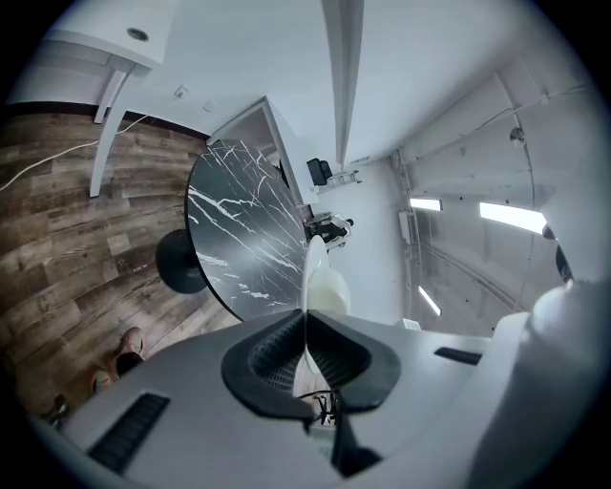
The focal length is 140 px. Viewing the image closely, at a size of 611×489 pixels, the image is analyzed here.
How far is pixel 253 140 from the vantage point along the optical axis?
4.772ft

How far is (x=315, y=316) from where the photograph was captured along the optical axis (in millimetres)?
94

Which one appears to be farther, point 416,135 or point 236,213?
point 416,135

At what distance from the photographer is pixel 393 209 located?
4.15 metres

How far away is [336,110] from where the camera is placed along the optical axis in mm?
1322

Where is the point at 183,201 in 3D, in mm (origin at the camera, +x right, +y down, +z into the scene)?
(-882, -295, 851)

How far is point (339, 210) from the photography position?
4.52 meters

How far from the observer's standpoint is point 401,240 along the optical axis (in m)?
4.28

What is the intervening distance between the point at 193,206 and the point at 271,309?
357 mm

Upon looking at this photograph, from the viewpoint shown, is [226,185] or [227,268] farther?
[226,185]

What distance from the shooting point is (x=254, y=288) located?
378 millimetres

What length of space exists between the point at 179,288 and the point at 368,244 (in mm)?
4795

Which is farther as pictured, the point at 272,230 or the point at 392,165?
the point at 392,165

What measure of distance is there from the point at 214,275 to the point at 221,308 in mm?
914

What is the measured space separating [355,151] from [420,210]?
2.54 meters

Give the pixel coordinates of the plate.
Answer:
[309,278]

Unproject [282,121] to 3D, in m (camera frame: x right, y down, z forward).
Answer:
(-0.211, -1.126, 1.118)

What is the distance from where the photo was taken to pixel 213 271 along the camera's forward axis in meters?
0.27
